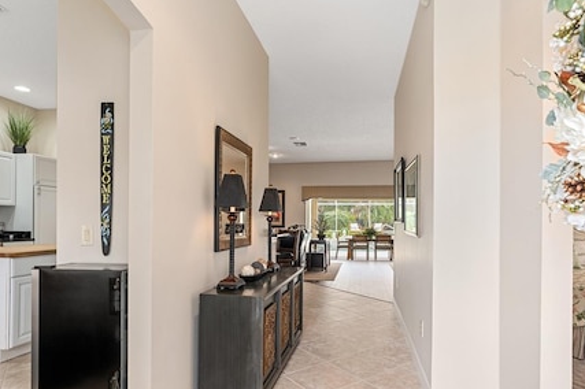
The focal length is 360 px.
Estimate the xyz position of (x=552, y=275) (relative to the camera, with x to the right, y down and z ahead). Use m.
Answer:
(1.19, 0.37, 1.55)

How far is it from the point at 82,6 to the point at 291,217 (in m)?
8.95

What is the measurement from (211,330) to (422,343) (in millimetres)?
1574

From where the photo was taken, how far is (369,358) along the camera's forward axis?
319 cm

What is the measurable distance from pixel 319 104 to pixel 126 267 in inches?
174

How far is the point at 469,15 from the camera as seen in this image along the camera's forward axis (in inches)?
90.8

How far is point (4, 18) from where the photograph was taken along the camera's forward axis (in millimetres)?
3689

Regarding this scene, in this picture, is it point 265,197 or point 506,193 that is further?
point 265,197

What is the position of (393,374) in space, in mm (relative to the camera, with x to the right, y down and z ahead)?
(837, 1480, 2818)

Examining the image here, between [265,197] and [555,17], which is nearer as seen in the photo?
[555,17]

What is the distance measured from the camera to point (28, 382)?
2.91 m

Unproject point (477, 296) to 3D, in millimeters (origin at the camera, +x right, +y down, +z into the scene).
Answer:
(1145, 632, 2123)

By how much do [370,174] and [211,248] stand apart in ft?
27.8

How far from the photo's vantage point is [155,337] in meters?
1.98

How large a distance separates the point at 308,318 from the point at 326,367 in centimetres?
158

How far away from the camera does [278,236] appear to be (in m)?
7.82

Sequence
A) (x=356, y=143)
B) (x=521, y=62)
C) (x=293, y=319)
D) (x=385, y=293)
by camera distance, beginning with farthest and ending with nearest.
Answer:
1. (x=356, y=143)
2. (x=385, y=293)
3. (x=293, y=319)
4. (x=521, y=62)

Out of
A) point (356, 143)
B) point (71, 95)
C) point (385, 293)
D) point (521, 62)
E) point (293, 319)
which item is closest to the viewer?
point (521, 62)

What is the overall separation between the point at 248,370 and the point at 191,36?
2173 mm

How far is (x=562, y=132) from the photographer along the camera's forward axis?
0.75m

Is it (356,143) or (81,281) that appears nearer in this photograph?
(81,281)

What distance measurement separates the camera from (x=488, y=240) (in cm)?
211

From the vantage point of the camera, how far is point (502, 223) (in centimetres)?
205
